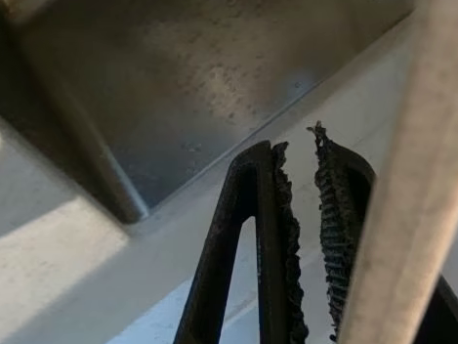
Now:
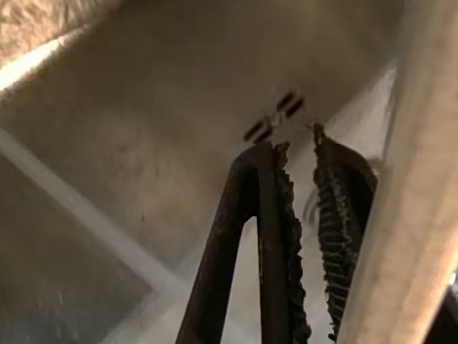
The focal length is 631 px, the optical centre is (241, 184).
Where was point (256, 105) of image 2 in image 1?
out of view
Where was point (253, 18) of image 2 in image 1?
out of view
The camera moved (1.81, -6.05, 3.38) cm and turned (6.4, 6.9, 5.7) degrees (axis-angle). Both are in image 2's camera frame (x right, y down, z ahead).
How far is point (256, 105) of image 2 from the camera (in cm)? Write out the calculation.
Match in image 1: out of view, so can't triangulate
Depth by eye ≈ 43.3 cm
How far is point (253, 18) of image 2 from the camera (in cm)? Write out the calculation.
Match in image 1: out of view, so can't triangulate
Depth by eye ≈ 46.4 cm
